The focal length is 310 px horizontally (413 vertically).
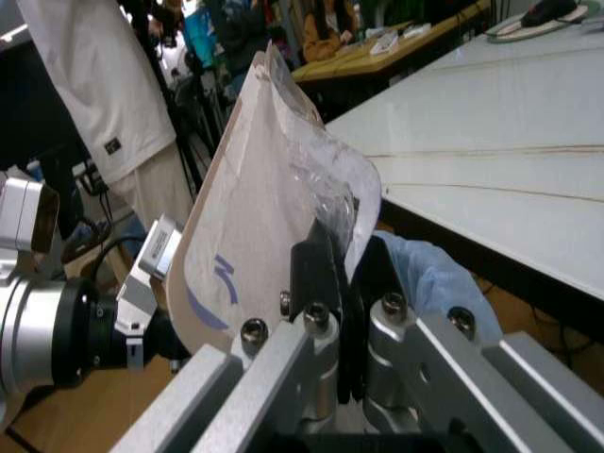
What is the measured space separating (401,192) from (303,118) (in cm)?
26.7

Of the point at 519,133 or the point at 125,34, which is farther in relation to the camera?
the point at 125,34

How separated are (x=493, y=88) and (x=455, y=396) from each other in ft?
1.984

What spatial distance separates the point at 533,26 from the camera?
73.2 centimetres

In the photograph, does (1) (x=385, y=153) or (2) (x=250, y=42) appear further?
(2) (x=250, y=42)

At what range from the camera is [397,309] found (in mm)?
90

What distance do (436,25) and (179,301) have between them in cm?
170.7

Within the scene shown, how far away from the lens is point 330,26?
7.085 feet

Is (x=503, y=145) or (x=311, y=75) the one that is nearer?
(x=503, y=145)

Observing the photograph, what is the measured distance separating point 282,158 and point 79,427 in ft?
5.686

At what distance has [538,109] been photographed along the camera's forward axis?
1.399 feet

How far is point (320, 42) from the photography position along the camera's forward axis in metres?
2.163

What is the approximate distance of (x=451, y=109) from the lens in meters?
0.543

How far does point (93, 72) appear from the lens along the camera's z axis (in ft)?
2.874

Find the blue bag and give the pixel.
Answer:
(429, 277)

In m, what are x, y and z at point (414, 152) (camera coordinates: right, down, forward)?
(0.176, -0.087, 0.468)

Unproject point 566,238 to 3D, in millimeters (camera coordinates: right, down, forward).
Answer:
(220, 6, 250)

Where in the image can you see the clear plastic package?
(255,245)

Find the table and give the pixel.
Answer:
[491, 150]

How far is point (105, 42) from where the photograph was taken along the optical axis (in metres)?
0.870
